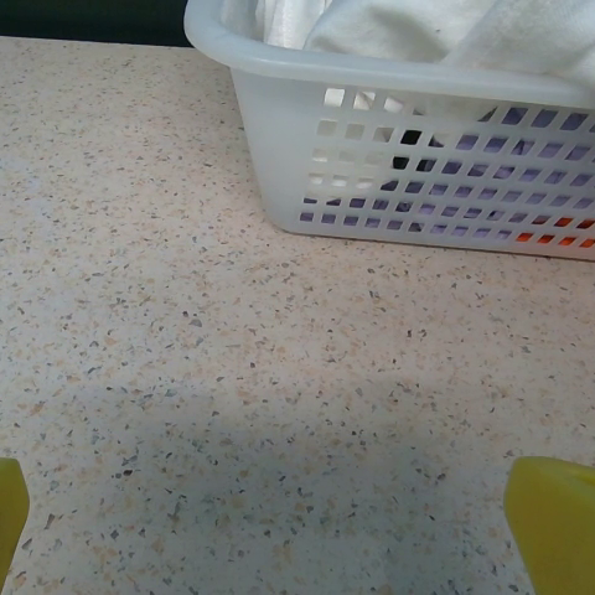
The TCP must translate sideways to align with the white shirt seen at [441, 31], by 58 mm to the right.
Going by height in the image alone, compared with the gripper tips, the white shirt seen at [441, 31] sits higher.
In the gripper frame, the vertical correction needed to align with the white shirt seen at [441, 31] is 82 mm up.
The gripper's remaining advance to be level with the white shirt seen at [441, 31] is 111 mm.
